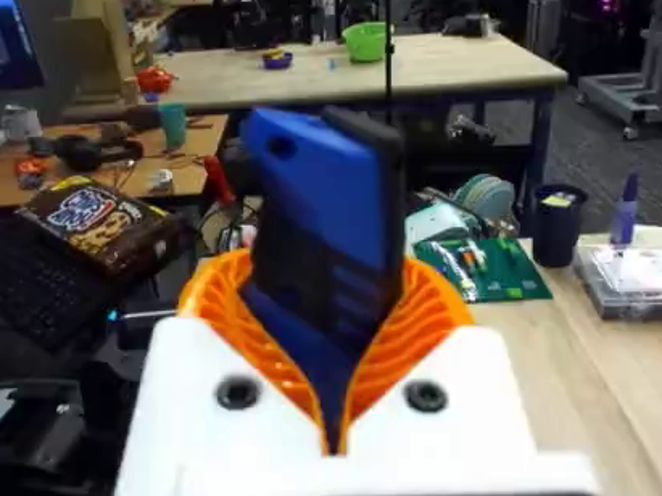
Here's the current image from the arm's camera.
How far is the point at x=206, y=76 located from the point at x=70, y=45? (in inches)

23.0 in.

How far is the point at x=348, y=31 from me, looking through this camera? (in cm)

272.9 cm.

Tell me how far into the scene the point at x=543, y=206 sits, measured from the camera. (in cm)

86.7 cm.

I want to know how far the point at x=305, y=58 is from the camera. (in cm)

285.2 cm.

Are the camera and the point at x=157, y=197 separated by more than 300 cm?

No.

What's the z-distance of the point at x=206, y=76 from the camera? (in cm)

263.3 cm.

